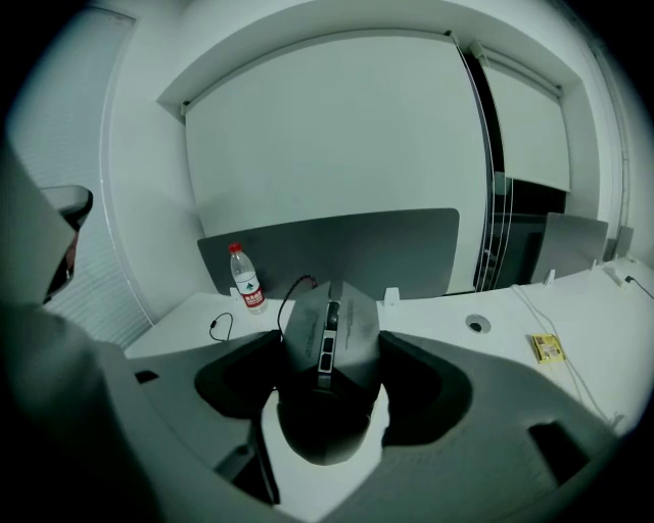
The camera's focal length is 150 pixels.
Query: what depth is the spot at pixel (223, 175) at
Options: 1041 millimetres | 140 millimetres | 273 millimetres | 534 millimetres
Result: 534 millimetres
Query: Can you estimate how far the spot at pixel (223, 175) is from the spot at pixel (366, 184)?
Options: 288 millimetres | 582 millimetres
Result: 582 millimetres
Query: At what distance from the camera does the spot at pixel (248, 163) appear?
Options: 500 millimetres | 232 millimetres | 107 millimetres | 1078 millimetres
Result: 500 millimetres
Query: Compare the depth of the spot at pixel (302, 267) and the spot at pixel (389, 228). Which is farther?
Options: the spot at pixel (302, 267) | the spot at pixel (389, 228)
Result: the spot at pixel (302, 267)
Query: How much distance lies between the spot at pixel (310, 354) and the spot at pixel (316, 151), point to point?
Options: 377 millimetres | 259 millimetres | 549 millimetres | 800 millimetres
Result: 549 millimetres
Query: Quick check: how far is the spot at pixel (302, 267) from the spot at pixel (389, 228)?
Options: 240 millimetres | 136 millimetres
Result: 240 millimetres
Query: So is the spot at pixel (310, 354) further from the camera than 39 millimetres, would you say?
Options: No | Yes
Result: Yes
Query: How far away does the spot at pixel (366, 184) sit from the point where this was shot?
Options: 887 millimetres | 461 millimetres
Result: 461 millimetres
